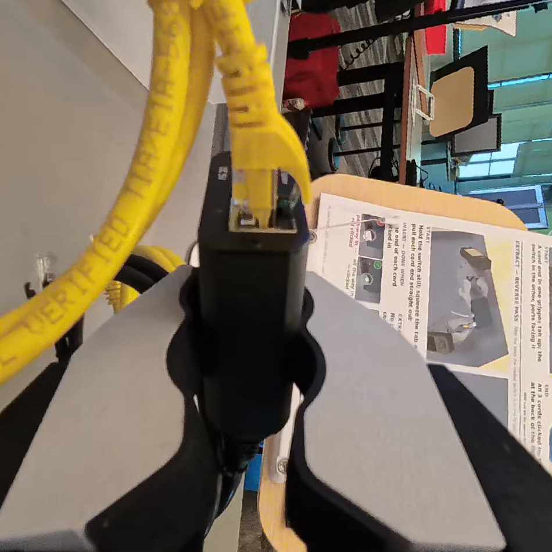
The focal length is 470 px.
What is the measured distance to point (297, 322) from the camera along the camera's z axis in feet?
0.32

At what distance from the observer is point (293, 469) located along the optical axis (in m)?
0.07

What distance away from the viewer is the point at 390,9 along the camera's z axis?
145.8 cm

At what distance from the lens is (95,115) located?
354 millimetres

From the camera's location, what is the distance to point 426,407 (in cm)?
8.3

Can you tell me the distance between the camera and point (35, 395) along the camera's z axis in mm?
80

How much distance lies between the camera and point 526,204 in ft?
6.24

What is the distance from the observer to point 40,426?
7.4 cm

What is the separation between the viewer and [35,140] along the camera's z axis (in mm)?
302

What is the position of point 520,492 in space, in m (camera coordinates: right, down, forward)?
(0.036, 0.033, 0.068)
